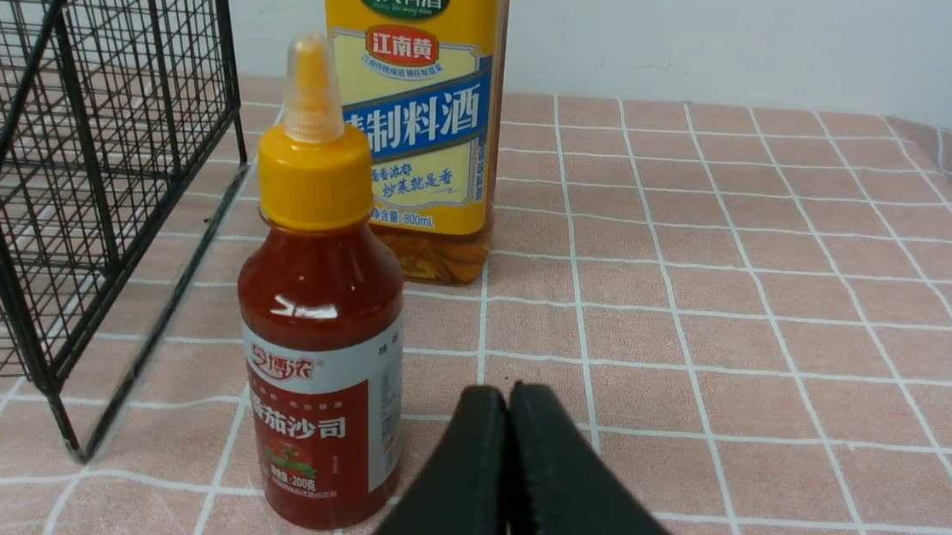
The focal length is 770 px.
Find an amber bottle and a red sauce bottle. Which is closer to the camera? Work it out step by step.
Amber bottle: at (419, 92), depth ≈ 35.5 cm
Red sauce bottle: at (321, 330), depth ≈ 24.7 cm
Comparison: 24.7 < 35.5
Closer: red sauce bottle
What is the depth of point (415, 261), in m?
0.42
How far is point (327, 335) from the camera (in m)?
0.25
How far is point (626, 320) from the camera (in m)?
0.41
